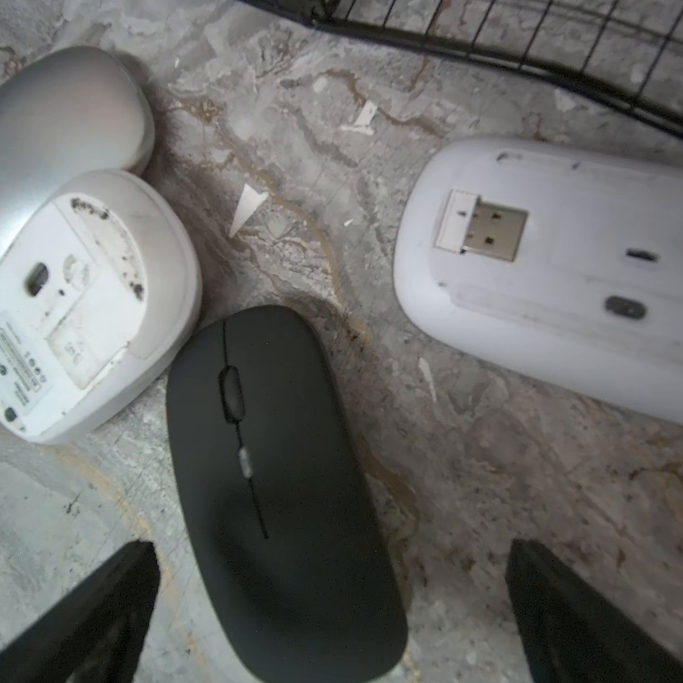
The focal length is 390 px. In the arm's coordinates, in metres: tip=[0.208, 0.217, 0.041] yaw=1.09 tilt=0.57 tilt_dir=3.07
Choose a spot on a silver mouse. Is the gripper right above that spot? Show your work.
Silver mouse: pixel (64, 123)
Spot straight below the gripper: (351, 538)
Offset right in the picture: about -0.102 m
Offset up in the picture: about 0.122 m
Picture right, in the arm's axes = (cos(yaw), sin(yaw)) = (cos(1.09), sin(1.09)) = (0.462, 0.887)
Picture up, in the arm's axes = (-sin(yaw), cos(yaw)) = (-0.887, 0.462)
Move = offset right * picture right + offset up * picture up = -0.102 * (0.462, 0.887) + 0.122 * (-0.887, 0.462) = (-0.155, -0.034) m
Target = tip + move = (0.208, 0.217) + (-0.155, -0.034) = (0.053, 0.183) m
Distance to move = sqrt((-0.155)^2 + (-0.034)^2) = 0.159 m
Lined up (within 0.02 m)? 0.159 >= 0.02, so no
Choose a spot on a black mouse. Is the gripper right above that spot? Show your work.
Black mouse: pixel (286, 541)
Spot straight below the gripper: (351, 538)
Offset right in the picture: about -0.018 m
Offset up in the picture: about -0.002 m
Picture right, in the arm's axes = (cos(yaw), sin(yaw)) = (cos(1.09), sin(1.09)) = (0.462, 0.887)
Picture up, in the arm's axes = (-sin(yaw), cos(yaw)) = (-0.887, 0.462)
Move = offset right * picture right + offset up * picture up = -0.018 * (0.462, 0.887) + (-0.002) * (-0.887, 0.462) = (-0.007, -0.017) m
Target = tip + move = (0.208, 0.217) + (-0.007, -0.017) = (0.201, 0.200) m
Distance to move = sqrt((-0.007)^2 + (-0.017)^2) = 0.018 m
Lined up (within 0.02 m)? 0.018 < 0.02, so yes
